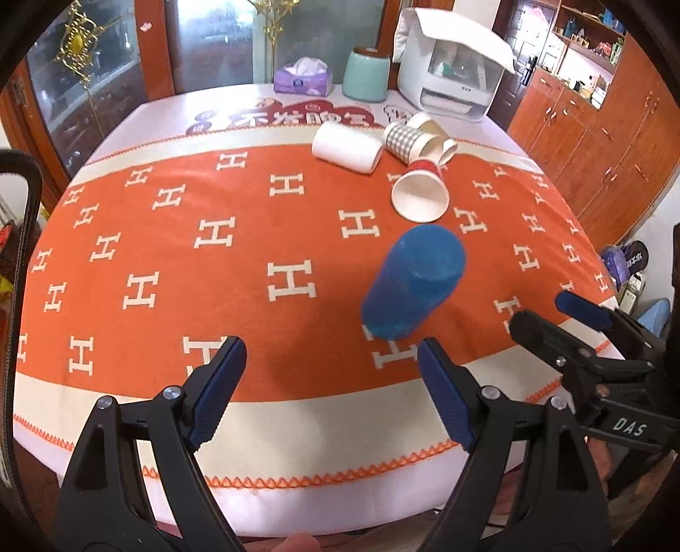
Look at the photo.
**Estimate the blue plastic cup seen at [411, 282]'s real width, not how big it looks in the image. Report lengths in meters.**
approx. 0.054m

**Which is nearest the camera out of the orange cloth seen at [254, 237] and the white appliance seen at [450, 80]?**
the orange cloth

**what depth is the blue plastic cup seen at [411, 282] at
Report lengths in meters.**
approx. 0.172m

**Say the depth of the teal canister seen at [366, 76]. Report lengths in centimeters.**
approx. 49.9cm

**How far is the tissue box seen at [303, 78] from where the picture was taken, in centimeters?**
approx. 51.0cm

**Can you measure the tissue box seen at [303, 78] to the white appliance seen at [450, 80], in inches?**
approx. 14.5in

